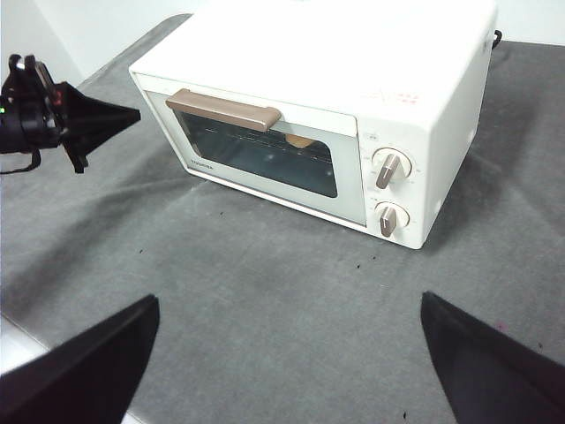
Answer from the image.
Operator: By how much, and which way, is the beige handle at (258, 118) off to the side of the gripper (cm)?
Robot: 3.1 cm to the left
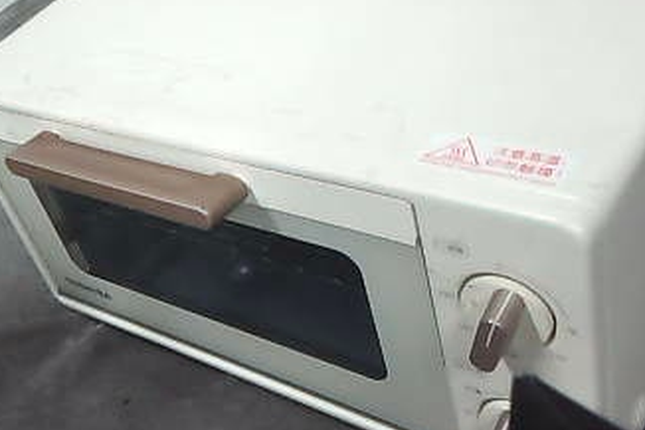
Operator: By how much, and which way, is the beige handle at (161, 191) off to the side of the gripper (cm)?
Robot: 2.8 cm to the left
